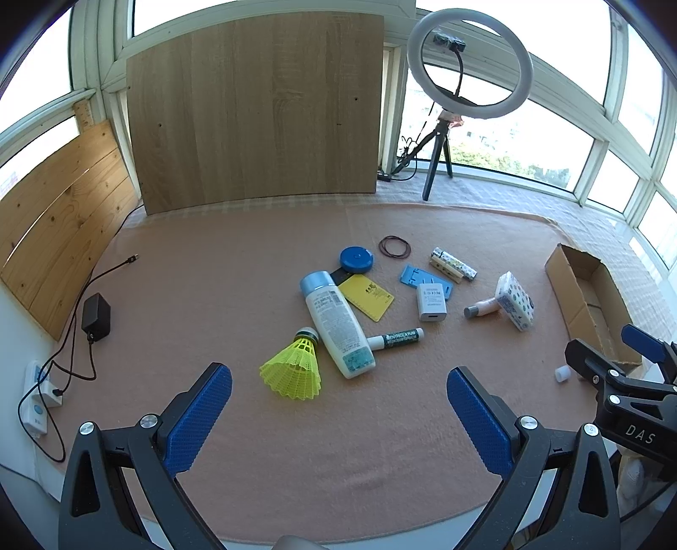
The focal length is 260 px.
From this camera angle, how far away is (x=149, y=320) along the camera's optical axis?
31.0 centimetres

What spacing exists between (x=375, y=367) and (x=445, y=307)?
0.14 m

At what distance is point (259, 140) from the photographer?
1.446ft

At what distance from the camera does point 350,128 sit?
447 millimetres

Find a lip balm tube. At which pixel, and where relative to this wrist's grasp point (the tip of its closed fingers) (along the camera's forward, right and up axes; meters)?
[396,337], offset (0.166, 0.066, -0.023)

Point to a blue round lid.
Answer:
(356, 259)

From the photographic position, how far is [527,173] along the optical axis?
2.226 ft

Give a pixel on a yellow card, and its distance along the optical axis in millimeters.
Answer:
(366, 296), 353 millimeters

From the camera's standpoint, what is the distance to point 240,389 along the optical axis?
10.30 inches

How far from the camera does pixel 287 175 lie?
49.6 cm

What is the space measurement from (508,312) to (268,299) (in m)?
0.34

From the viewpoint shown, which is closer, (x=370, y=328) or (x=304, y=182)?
(x=370, y=328)

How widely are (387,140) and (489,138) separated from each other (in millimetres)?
354

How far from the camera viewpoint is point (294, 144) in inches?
17.96

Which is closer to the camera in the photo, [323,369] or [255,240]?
[323,369]

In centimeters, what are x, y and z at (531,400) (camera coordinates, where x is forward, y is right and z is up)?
(24.9, 25.0, -14.6)

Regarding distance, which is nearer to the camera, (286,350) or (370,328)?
(286,350)

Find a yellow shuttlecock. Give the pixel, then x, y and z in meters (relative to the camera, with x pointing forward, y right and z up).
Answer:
(294,366), at (0.230, -0.042, -0.072)

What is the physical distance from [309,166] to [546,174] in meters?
0.87

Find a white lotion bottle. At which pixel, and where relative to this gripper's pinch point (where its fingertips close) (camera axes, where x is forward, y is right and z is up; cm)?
(337,324), offset (16.3, -0.3, -0.6)

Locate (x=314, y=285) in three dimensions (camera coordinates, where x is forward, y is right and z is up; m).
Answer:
(0.327, -0.032, 0.004)

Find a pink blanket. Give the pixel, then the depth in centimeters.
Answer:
(212, 296), 34.5 centimeters

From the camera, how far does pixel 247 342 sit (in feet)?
0.99
